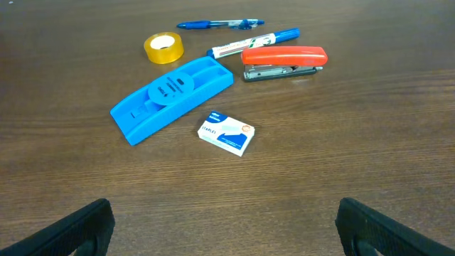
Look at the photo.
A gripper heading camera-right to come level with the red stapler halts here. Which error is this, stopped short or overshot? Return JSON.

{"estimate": "stopped short"}

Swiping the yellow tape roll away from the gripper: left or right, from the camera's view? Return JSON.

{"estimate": "left"}

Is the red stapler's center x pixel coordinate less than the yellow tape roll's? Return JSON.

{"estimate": "no"}

